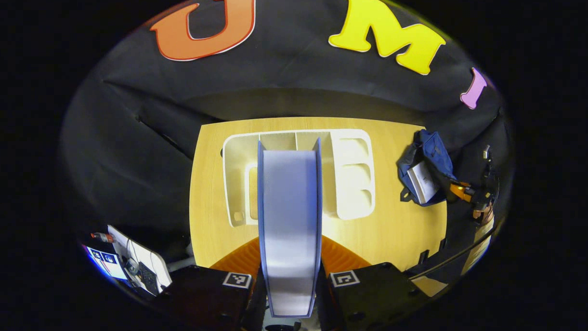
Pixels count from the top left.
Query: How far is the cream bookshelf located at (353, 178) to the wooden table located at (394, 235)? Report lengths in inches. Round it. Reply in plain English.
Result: The cream bookshelf located at (353, 178) and the wooden table located at (394, 235) are 14 inches apart.
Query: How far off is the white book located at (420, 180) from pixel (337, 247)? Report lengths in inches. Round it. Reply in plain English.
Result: The straight-line distance between pixel (337, 247) and the white book located at (420, 180) is 20 inches.
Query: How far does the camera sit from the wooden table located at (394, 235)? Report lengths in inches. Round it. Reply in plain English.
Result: The camera is separated from the wooden table located at (394, 235) by 16 inches.
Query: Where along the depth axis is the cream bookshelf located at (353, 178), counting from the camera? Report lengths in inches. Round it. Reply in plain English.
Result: In camera coordinates, the cream bookshelf located at (353, 178) has a depth of 12 inches.
